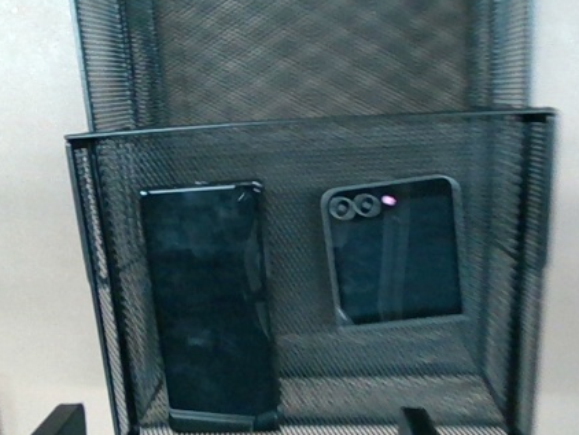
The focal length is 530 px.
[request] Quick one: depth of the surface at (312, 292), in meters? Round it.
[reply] 0.32
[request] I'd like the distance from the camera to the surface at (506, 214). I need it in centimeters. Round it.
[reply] 31
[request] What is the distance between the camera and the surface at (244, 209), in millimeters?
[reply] 291
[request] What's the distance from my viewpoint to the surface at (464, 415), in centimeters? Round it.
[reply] 34
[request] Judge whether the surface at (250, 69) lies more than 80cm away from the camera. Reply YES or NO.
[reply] NO.
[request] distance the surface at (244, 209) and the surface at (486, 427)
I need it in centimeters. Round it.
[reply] 20
